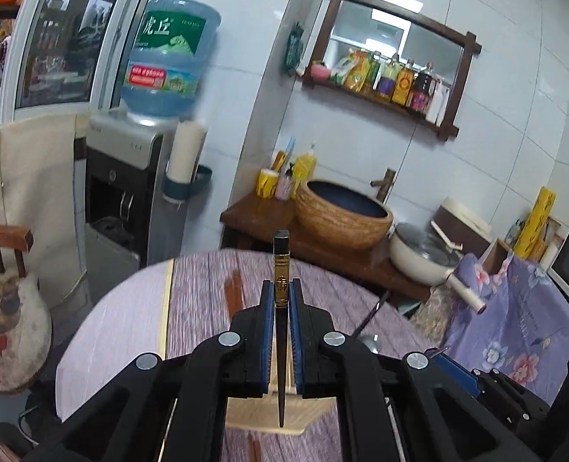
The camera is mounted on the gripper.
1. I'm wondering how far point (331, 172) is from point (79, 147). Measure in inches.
approximately 41.3 in
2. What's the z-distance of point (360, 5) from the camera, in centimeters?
approximately 86.0 cm
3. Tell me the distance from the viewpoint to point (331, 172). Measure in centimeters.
approximately 120.1 cm
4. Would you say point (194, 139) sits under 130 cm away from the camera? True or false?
true
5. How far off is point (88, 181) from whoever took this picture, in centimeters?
approximately 72.6 cm
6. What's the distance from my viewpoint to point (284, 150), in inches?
approximately 47.3 in
